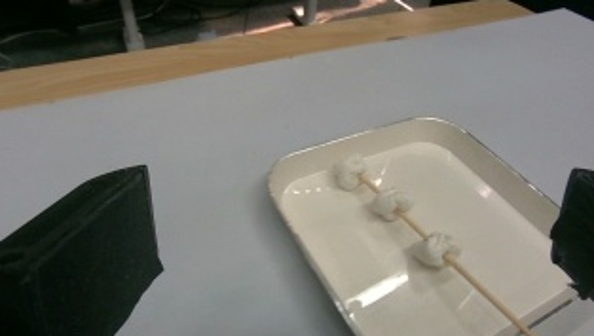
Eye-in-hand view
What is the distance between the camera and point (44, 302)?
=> roughly 5.9 cm
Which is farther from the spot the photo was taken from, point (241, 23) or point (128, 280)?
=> point (241, 23)
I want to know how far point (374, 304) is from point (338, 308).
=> roughly 2.7 cm
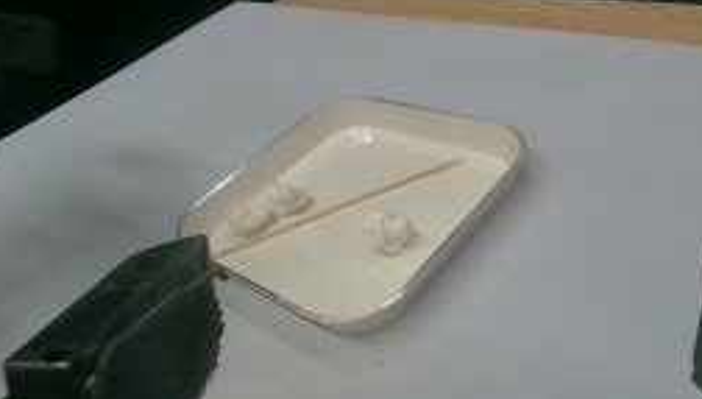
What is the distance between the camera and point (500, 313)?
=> roughly 24.6 cm
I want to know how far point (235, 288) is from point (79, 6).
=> roughly 87.3 cm
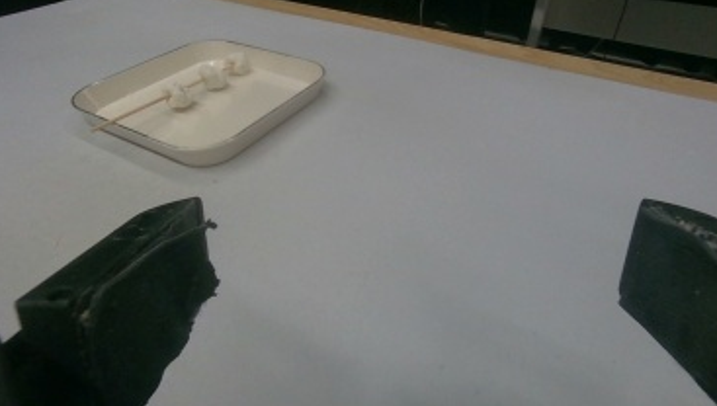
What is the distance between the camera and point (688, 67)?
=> roughly 139.5 cm
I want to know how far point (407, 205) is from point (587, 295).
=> roughly 10.2 cm
